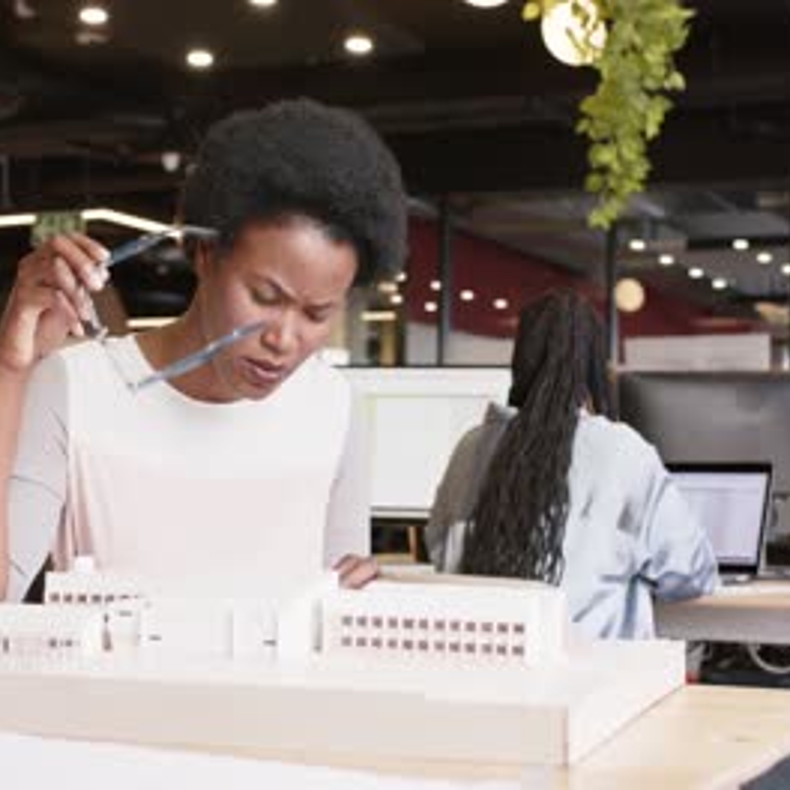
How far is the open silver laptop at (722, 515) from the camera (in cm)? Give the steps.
Endpoints: (722, 462), (722, 574)
True size ≈ 25.1 cm
Apparent size = 574 − 462 = 112 px
Focal length ≈ 1760 px
Depth = focal length × true size / apparent size = 1760 × 25.1 / 112 = 394.4 cm
